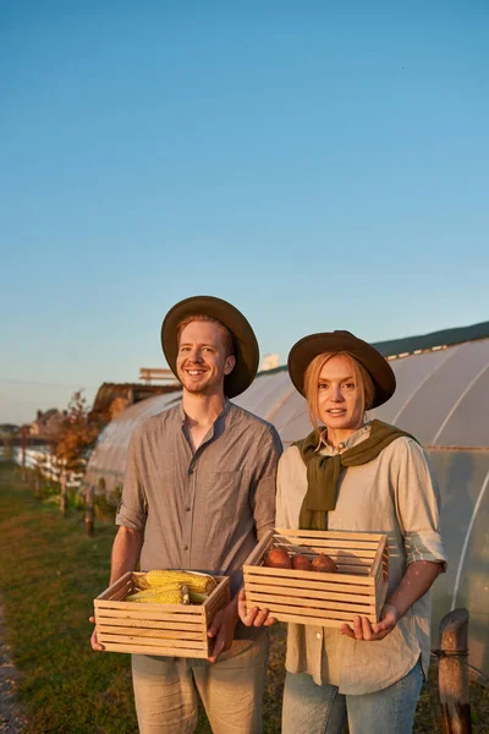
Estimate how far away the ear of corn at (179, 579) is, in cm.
223.0
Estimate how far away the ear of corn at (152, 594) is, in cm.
218.6
